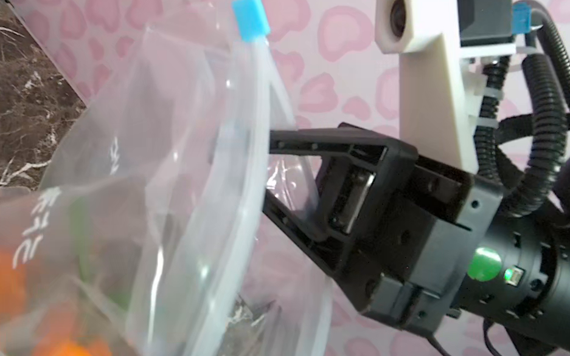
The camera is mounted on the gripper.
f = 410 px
depth from camera for pixel x=439, y=118
Round it.
approx. 21cm
From where this photo was taken, how far away is pixel x=27, y=57? Round it.
approx. 55cm
distance camera pixel x=341, y=37
Round it.
approx. 59cm
For this photo, is pixel x=32, y=165 or pixel x=399, y=350 closer to the camera?
pixel x=32, y=165
How far is pixel x=439, y=118 located from pixel x=27, y=57? Round it.
approx. 59cm
Is the camera more than 10cm away from pixel x=363, y=210? Yes or no?
yes
Give the depth of pixel x=418, y=102 relative to the camera. Round it.
approx. 22cm
